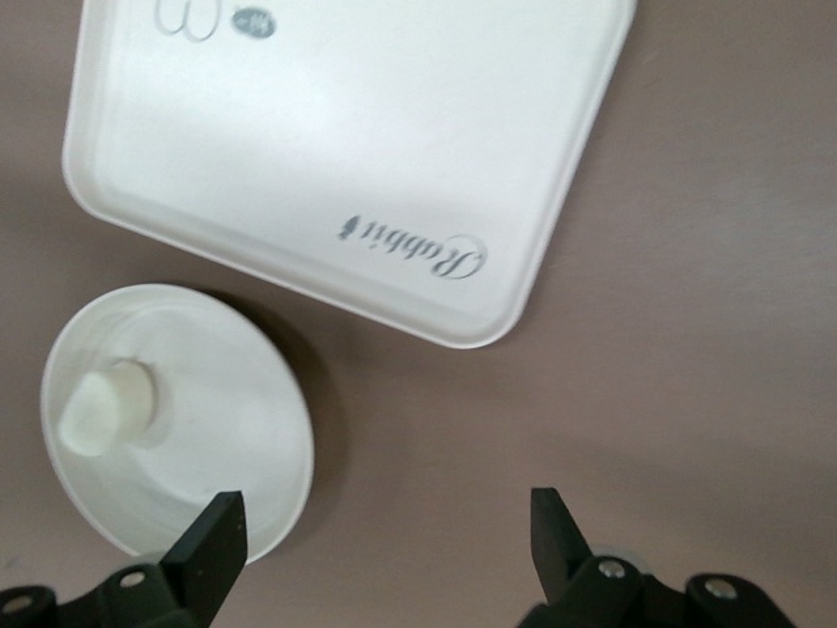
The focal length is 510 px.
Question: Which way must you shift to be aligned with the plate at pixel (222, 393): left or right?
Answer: For the plate at pixel (222, 393), it's left.

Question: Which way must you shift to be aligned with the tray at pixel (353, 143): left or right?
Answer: For the tray at pixel (353, 143), it's left.

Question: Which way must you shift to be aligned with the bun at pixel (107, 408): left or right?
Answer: For the bun at pixel (107, 408), it's left.

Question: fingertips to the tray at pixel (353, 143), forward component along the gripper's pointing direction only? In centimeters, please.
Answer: About 14.9 centimeters.

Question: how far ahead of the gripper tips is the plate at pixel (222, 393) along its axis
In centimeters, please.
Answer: About 17.4 centimeters, forward only.

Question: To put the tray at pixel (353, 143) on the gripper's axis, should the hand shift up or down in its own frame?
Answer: Move up.

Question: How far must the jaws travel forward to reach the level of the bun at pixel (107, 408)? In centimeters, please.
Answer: 15.0 centimeters forward.

